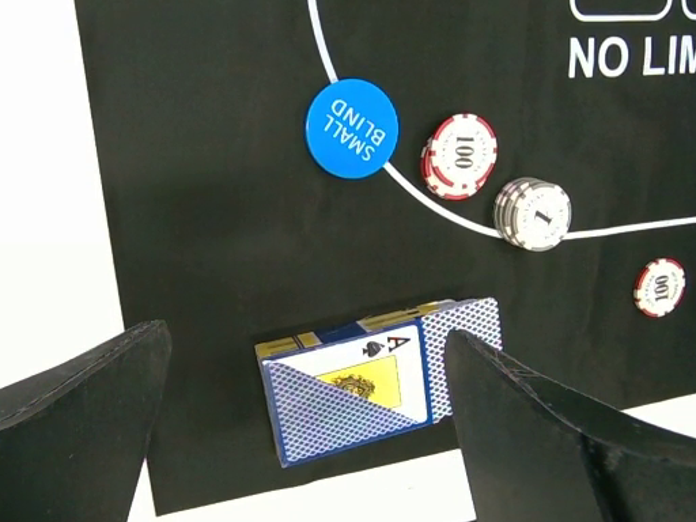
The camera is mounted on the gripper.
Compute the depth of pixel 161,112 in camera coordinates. About 0.253 meters.
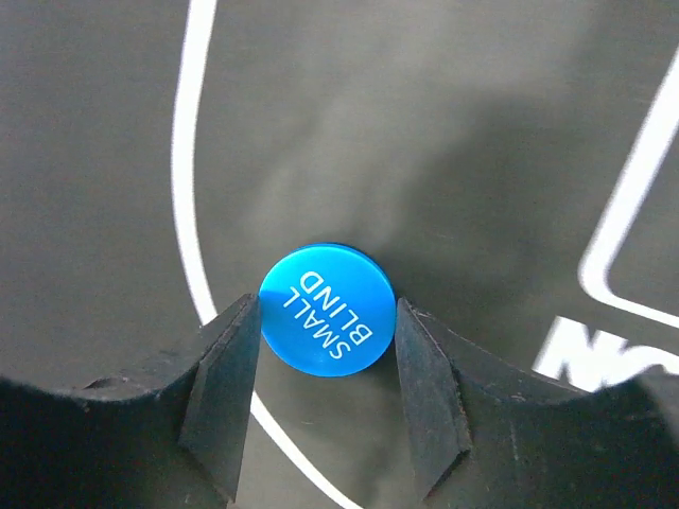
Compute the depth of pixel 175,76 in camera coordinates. About 0.157 meters.
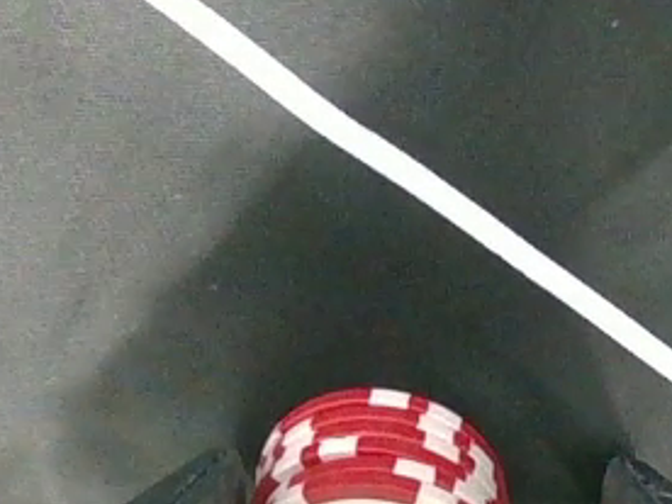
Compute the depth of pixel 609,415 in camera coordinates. About 0.138 meters.
